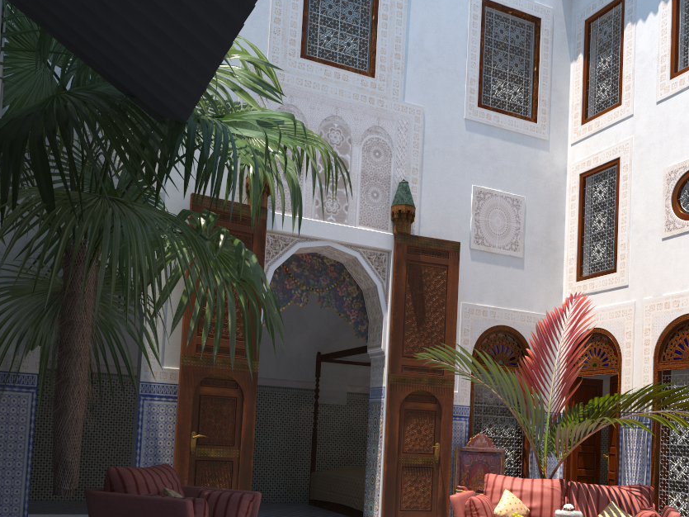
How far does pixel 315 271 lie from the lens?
19.4ft

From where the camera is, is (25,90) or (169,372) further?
(169,372)

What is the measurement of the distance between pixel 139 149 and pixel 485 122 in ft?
13.8

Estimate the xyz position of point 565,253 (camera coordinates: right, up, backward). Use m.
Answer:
(2.00, 0.03, -6.68)

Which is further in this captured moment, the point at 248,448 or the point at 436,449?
the point at 436,449

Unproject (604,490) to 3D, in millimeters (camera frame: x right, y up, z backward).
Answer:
(1710, -1502, -4566)

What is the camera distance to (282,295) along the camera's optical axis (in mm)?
5777

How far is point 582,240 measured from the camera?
21.5ft

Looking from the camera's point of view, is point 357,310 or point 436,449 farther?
point 357,310

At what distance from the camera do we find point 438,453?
5.64 meters

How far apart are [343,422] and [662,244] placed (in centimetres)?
420

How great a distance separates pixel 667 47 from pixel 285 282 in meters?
3.50

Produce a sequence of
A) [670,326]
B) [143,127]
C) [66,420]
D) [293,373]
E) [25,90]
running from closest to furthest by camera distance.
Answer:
[143,127] < [66,420] < [25,90] < [670,326] < [293,373]

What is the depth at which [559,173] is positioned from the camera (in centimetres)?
684

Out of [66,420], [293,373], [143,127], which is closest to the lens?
[143,127]

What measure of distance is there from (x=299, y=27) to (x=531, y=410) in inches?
134

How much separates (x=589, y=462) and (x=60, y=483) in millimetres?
4560

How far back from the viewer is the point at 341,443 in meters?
8.36

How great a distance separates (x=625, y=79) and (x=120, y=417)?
5.71 metres

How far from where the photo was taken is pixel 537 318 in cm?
643

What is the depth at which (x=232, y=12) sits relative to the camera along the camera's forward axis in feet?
7.61

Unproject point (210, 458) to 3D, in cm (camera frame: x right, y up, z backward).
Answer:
(-94, -138, -489)

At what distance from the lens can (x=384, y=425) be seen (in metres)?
5.59
